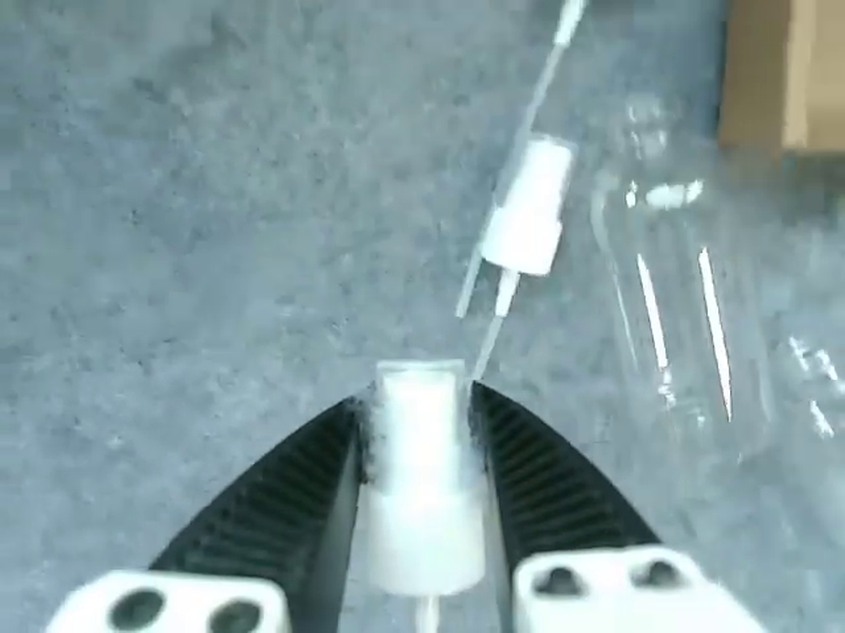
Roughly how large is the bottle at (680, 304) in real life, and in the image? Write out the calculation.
True span ≈ 14.4 cm
Edges: (650, 95), (709, 497)
Span in pixels = √((709 − 650)² + (497 − 95)²) = 406 px
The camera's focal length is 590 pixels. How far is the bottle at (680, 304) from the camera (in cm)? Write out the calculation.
Distance from the camera = focal length × true span ÷ span in pixels = 590 × 14.4 ÷ 406 = 20.9 cm
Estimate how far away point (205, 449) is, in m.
0.232
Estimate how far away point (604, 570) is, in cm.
7.8
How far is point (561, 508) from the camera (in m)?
0.093
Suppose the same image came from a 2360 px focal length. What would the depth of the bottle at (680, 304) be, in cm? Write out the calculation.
Distance from the camera = focal length × true span ÷ span in pixels = 2360 × 14.4 ÷ 406 = 83.7 cm
